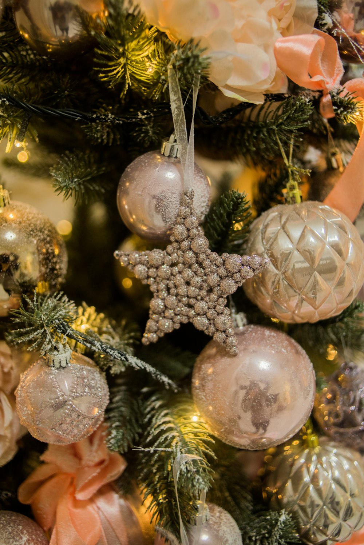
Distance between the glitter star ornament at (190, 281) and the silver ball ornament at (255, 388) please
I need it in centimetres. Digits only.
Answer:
7.9
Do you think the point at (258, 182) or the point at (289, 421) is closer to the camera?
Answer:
point at (289, 421)
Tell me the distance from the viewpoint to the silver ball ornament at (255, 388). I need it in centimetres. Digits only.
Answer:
35.9
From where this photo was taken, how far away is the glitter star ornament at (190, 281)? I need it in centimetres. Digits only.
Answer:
36.0
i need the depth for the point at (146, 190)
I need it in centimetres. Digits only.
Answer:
35.8
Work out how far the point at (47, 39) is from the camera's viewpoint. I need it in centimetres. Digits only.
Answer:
36.0
